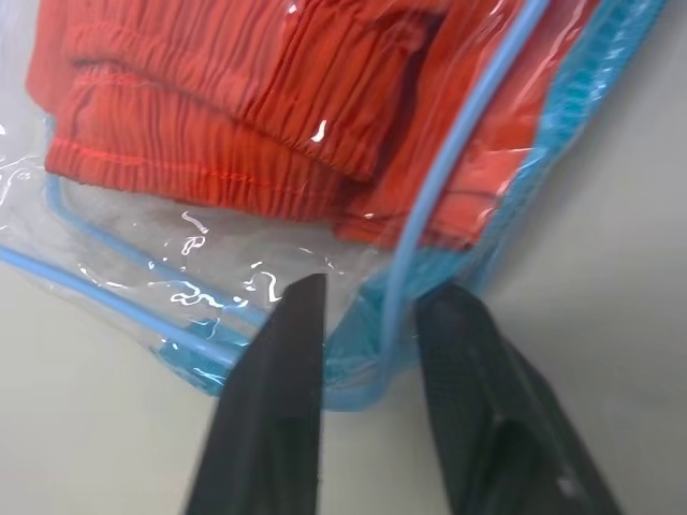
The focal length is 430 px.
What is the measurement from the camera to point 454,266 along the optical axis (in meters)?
0.083

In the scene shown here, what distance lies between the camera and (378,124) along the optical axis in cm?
8.8

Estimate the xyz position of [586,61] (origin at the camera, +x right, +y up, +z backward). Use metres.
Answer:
(0.043, 0.035, -0.074)

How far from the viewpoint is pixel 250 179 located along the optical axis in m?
0.094

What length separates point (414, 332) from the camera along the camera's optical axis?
0.086 m

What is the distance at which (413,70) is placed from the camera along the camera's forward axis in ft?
0.281

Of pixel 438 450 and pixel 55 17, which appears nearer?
pixel 438 450

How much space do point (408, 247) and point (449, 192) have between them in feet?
0.044

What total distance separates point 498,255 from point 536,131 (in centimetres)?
3.2

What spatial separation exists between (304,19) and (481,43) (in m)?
0.033

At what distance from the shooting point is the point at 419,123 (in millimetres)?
86

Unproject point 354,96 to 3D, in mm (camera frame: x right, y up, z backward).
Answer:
(2, 33, -85)

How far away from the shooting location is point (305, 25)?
0.079m

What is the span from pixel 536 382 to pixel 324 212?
0.058 metres

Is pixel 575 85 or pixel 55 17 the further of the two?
pixel 55 17

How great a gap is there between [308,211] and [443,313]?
42mm

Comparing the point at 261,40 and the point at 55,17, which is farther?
the point at 55,17

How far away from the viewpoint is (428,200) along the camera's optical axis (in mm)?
82

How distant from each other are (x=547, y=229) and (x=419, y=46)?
0.162 ft

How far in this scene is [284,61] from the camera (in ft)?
0.267

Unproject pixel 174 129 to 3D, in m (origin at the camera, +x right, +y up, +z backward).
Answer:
(-0.038, 0.030, -0.096)
